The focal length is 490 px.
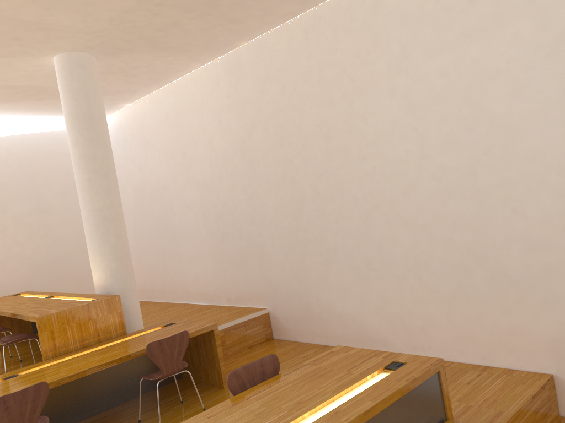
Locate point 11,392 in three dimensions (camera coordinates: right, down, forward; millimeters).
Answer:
(-1713, 1151, 3097)

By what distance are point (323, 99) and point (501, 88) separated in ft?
5.75

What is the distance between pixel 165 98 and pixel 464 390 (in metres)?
5.39

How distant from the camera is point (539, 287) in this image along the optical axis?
11.8ft

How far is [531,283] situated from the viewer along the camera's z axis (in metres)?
3.63

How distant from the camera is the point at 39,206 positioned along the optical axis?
7.75 metres

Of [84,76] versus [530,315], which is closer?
[530,315]

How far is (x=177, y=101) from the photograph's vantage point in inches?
266

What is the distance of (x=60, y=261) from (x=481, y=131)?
6717 mm

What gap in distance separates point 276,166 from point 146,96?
2981mm

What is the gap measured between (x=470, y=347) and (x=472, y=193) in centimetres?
129

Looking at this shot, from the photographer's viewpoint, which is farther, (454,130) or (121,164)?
(121,164)

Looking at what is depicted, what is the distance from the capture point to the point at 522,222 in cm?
362

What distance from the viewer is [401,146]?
169 inches

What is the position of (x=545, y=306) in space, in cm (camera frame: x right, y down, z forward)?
(192, 70, 358)

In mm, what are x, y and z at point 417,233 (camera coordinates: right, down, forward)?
(1184, 195, 4276)

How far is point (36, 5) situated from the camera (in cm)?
408

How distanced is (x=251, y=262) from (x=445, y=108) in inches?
121

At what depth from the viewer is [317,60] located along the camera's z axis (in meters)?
4.84

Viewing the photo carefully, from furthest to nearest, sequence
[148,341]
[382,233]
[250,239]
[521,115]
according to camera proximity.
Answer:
[250,239] > [382,233] > [148,341] > [521,115]

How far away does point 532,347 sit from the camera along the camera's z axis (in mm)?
3690

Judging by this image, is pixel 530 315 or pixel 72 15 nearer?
pixel 530 315

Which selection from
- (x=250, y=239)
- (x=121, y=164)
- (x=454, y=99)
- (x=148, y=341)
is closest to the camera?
(x=454, y=99)
